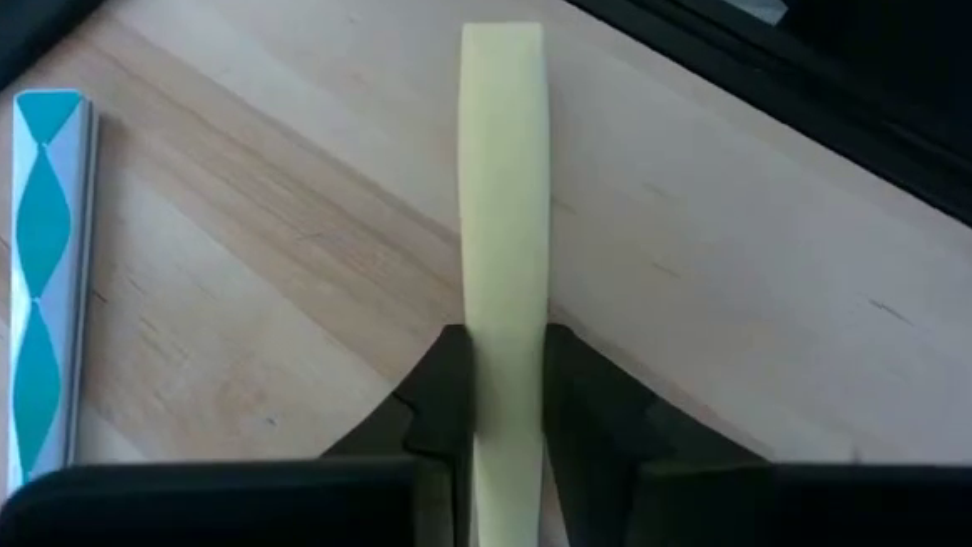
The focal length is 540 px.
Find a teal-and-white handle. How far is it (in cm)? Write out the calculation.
Location: (47, 285)
Edge pixels: (12, 290), (80, 291)
Apparent size = sqrt((80 - 12)**2 + (291 - 290)**2) = 68 px
Physical size ~ 1.2 cm
Depth = focal length * physical size / apparent size = 540 * 1.2 / 68 = 9.5 cm
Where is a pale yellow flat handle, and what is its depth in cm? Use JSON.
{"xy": [502, 201], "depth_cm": 8.7}
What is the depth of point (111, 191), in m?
0.099
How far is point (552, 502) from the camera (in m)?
0.089
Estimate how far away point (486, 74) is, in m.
0.087
